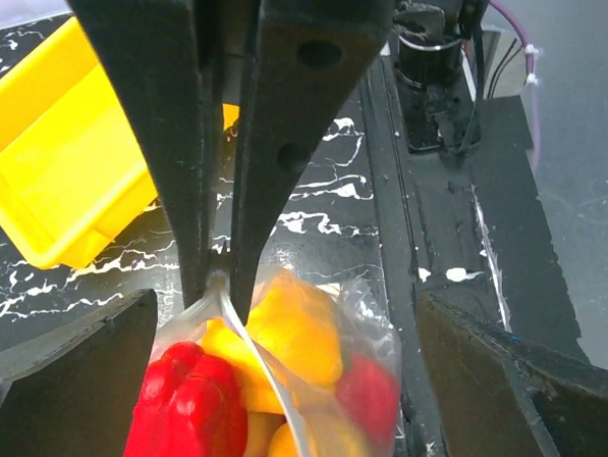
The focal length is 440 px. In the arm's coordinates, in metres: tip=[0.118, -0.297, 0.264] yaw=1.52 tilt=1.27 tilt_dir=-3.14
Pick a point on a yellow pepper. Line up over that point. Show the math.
Yellow pepper: at (291, 326)
Going straight down, the gripper lands at: (317, 345)
Gap right in the image ≈ -0.012 m
Gap up in the image ≈ 0.009 m
Image right, in the arm's axes = (cos(yaw), sin(yaw)) = (cos(1.52), sin(1.52)) = (0.051, 0.999)
Image up, in the arm's axes = (-sin(yaw), cos(yaw)) = (-0.999, 0.051)
Move = gap right × image right + gap up × image up = -0.012 × (0.051, 0.999) + 0.009 × (-0.999, 0.051) = (-0.010, -0.012) m
Goal = tip + move = (0.118, -0.297) + (-0.010, -0.012) = (0.108, -0.309) m
Length of the move = √((-0.010)² + (-0.012)²) = 0.016 m
Lined up already (within 0.02 m)? 0.016 < 0.02, so yes
